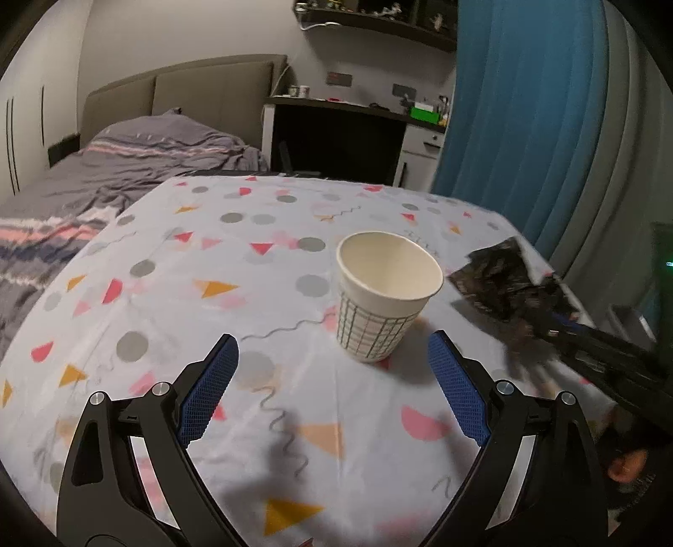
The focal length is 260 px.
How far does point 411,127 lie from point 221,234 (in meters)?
1.189

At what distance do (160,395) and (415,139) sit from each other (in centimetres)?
137.9

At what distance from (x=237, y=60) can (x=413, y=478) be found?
1937mm

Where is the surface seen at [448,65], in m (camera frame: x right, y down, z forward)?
(0.823, -1.455, 1.264)

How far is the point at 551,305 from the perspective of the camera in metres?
0.159

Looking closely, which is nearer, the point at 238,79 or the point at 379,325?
the point at 379,325

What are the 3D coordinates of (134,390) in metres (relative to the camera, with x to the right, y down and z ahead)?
(-0.138, 0.085, 0.122)

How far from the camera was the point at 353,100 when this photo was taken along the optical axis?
1.490 m

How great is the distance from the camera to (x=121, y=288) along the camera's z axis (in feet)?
0.628

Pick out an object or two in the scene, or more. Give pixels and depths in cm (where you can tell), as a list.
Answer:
- cup (387,294)
- bag (504,282): 20.0 cm

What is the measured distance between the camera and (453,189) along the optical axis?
3.513ft

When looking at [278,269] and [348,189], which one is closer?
[278,269]

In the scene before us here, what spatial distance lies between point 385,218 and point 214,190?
292 millimetres

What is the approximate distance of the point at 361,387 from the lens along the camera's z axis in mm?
164

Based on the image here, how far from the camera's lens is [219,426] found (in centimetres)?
12.3

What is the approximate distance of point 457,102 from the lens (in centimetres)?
94.7

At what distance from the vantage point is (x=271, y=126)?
43.60 inches
